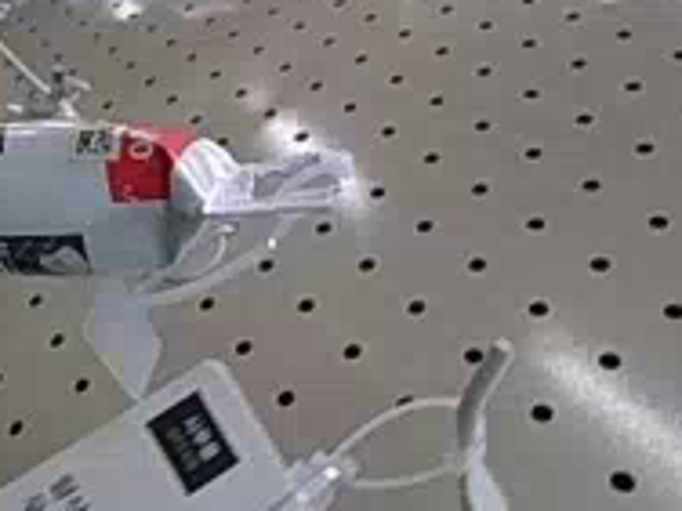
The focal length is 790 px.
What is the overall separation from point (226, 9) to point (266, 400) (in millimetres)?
295

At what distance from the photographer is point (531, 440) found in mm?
257

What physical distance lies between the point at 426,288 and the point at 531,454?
74 millimetres

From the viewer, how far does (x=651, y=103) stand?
351mm

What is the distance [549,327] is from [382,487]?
8.1 centimetres

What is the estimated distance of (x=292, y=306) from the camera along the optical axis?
0.310 m

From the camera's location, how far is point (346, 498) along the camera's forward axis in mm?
252

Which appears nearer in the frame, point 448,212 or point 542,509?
point 542,509

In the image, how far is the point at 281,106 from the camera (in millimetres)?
401

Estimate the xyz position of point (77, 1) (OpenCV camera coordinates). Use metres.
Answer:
(-0.192, -0.186, 0.543)

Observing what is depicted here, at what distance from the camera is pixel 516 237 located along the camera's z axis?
0.313m

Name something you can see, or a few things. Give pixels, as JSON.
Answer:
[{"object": "tube", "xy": [23, 204]}]

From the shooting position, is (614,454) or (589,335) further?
(589,335)

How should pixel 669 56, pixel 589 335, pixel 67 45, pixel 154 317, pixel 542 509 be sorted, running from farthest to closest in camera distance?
1. pixel 67 45
2. pixel 669 56
3. pixel 154 317
4. pixel 589 335
5. pixel 542 509

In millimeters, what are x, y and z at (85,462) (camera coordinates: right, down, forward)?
(-49, 39, 146)

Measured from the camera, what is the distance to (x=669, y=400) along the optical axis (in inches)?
10.20

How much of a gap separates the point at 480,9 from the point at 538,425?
0.248 m

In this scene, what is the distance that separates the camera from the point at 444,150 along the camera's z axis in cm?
35.4
